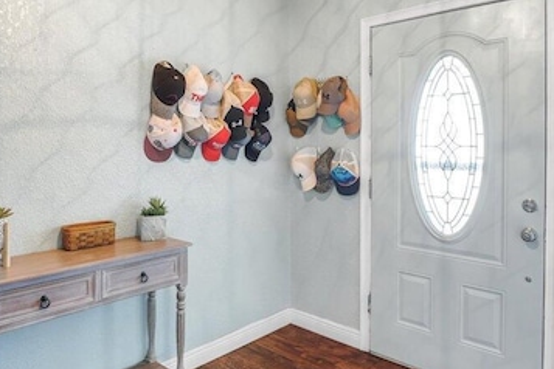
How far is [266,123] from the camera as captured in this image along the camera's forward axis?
3.00 meters

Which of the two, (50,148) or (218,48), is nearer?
(50,148)

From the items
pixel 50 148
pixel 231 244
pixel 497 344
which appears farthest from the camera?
pixel 231 244

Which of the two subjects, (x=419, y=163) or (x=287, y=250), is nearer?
(x=419, y=163)

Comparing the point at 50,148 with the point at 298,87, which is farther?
the point at 298,87

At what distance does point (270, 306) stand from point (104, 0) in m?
2.23

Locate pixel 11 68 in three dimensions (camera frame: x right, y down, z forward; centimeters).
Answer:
(-117, -51, 184)

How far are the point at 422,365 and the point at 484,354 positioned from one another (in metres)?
0.38

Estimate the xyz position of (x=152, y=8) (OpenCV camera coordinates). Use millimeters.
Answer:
(-690, -978, 2313)

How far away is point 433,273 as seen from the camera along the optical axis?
2.61 metres

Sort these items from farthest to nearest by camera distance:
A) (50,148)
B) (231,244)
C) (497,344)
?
(231,244) → (497,344) → (50,148)

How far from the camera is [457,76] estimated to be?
2430mm

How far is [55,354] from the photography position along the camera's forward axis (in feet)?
6.86

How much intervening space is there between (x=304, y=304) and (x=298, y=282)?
0.16 m

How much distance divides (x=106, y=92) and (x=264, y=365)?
6.01 ft

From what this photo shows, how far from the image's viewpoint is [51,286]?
174cm

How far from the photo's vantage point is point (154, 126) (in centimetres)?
229

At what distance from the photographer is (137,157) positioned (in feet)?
7.62

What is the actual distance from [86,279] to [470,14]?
2.32 meters

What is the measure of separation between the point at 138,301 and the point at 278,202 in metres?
1.18

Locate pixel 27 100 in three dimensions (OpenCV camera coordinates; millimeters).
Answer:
(-1125, -385, 1898)

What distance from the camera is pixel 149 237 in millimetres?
2228

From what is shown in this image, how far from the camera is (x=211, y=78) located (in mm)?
2487
